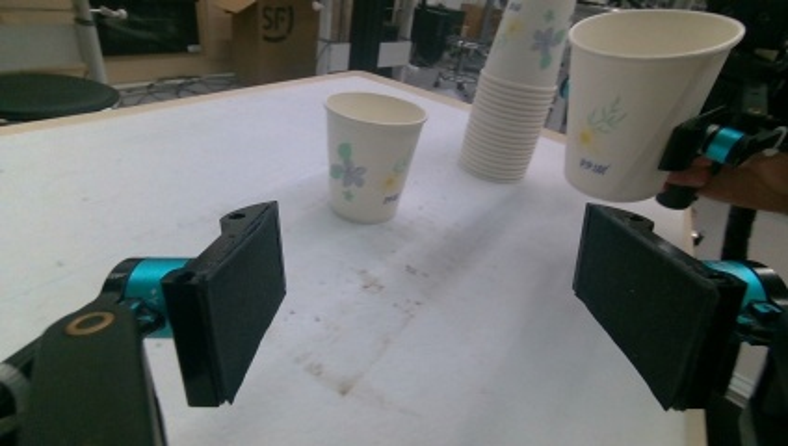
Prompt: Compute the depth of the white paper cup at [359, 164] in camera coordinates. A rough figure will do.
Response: 0.27 meters.

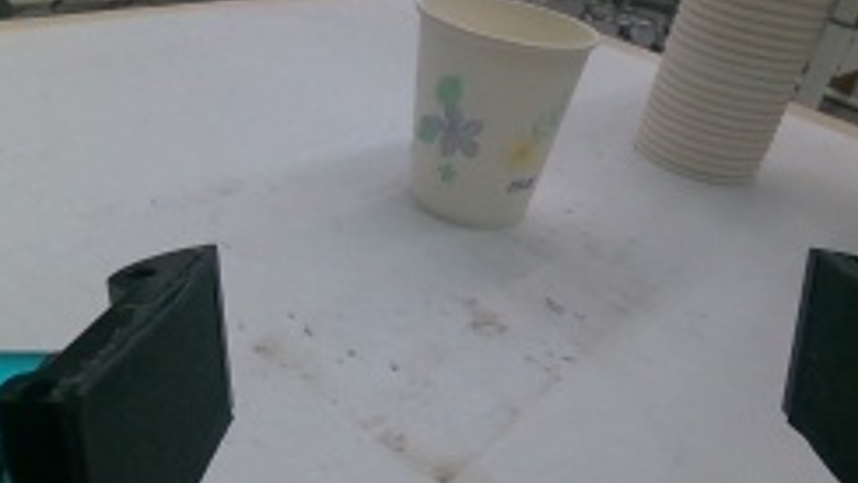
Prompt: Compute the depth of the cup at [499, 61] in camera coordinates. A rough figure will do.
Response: 0.27 meters.

